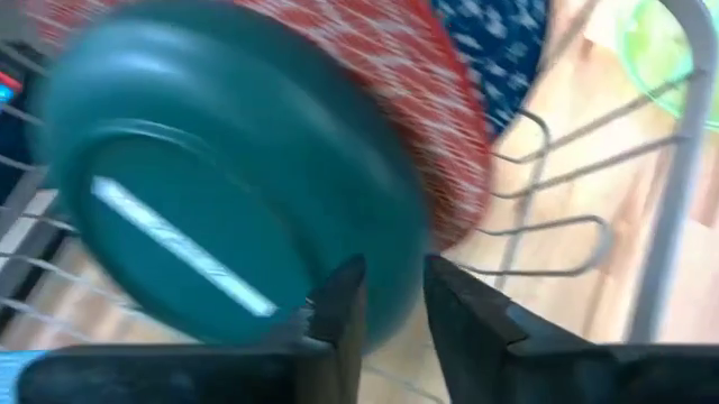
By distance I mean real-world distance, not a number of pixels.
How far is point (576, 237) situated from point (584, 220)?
1.4 centimetres

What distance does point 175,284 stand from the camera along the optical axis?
0.167 metres

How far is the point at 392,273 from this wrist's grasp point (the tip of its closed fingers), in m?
0.027

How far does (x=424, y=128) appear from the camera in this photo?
117 millimetres

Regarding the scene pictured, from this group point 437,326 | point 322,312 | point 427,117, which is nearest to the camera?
point 322,312

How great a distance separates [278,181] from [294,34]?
1.85 inches

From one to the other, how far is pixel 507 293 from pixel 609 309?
68 millimetres

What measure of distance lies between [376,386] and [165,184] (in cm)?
17.8

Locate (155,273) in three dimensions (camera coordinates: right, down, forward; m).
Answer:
(-0.096, 0.031, 0.168)

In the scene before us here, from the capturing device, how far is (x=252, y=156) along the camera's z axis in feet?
0.375

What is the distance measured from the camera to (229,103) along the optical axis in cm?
11.2

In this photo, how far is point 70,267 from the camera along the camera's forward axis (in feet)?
0.825

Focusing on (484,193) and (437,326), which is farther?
(484,193)

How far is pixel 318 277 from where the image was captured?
0.432 feet

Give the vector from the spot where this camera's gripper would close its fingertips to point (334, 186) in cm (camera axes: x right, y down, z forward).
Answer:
(-1.9, -2.5, 0.9)

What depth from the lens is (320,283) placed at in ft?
0.436

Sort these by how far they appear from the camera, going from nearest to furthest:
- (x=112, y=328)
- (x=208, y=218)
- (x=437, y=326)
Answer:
1. (x=437, y=326)
2. (x=208, y=218)
3. (x=112, y=328)

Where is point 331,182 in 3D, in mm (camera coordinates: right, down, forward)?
(-10, -8, 118)

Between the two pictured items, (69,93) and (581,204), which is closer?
(69,93)

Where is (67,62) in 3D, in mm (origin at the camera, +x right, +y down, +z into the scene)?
(-103, -50, 126)

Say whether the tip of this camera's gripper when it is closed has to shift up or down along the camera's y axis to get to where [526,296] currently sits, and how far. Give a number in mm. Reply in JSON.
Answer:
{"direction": "down", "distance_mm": 42}

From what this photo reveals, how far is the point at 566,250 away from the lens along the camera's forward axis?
0.820 ft

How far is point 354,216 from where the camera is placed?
0.123 metres

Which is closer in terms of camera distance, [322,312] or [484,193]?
[322,312]

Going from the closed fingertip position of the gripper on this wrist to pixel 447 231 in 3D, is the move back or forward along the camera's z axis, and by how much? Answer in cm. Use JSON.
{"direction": "forward", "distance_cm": 3.9}

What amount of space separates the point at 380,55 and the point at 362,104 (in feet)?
0.055

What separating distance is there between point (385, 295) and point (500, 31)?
0.109 meters
